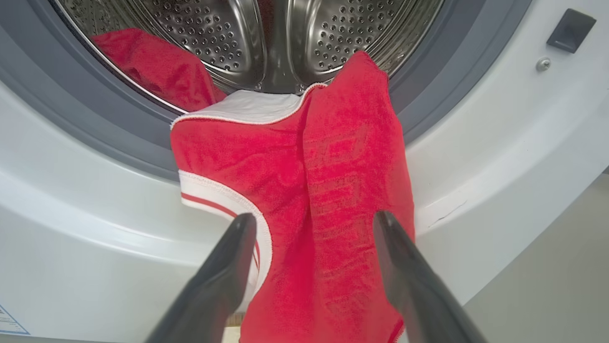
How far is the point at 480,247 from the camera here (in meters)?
0.272

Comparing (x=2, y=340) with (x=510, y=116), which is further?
(x=2, y=340)

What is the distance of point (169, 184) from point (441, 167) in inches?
9.17

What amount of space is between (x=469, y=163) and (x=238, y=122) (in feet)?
0.597

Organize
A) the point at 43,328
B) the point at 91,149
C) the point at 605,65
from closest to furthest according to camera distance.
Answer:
the point at 605,65, the point at 91,149, the point at 43,328

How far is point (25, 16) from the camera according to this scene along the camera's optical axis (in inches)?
8.10

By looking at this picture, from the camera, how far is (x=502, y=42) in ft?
0.609

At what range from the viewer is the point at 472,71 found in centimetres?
20.1

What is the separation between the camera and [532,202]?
0.239 m

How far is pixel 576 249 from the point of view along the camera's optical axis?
0.840m

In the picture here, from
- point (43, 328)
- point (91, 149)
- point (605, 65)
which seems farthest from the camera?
point (43, 328)

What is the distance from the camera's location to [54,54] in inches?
8.77

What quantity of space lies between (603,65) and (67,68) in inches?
14.34

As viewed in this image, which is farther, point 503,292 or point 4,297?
point 503,292

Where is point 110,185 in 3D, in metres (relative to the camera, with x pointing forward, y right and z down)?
(0.265, -0.168, 0.012)

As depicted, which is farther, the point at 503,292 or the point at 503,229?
the point at 503,292

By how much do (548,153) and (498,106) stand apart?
0.060 meters

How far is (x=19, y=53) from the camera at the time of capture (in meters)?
0.206

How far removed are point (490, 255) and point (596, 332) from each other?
26.13 inches

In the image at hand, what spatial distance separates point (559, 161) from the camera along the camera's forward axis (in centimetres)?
22.0

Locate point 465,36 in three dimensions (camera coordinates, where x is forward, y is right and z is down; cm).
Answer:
(20.1, 10.6, -8.9)

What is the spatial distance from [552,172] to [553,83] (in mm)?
73

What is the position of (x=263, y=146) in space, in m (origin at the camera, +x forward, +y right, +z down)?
(0.231, -0.031, -0.018)
